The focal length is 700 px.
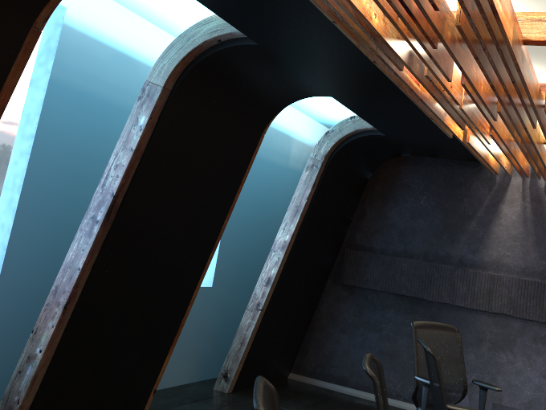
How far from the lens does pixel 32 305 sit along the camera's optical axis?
237 inches

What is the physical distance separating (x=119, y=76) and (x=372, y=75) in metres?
2.50

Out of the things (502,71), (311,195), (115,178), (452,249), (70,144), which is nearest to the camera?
(502,71)

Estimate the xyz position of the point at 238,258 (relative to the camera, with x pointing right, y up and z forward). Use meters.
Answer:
(-0.44, -0.65, 9.12)

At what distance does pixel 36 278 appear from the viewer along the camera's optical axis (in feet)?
19.7

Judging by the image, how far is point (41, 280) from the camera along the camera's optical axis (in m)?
6.06

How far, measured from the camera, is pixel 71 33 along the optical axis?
19.2ft

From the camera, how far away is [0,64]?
383 cm

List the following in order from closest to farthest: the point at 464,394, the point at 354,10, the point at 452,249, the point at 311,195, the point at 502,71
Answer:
the point at 354,10
the point at 502,71
the point at 464,394
the point at 311,195
the point at 452,249

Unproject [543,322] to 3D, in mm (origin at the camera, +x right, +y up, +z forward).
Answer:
(3145, -1336, 8529)

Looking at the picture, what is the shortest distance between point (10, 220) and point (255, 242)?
4.26 meters

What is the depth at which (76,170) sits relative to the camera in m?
6.20

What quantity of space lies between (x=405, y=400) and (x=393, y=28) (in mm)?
6121

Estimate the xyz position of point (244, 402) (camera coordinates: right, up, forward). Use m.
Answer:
(-0.30, -2.04, 8.01)

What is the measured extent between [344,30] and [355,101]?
2485 mm

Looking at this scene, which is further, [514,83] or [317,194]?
[317,194]

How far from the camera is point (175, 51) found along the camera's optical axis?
5130 millimetres

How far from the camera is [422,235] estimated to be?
922 cm

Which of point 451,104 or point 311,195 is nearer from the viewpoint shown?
point 451,104

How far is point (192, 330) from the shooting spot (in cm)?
836

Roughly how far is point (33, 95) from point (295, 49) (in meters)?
2.29

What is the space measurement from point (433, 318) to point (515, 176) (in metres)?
2.02

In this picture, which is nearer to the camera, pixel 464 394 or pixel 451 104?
pixel 451 104
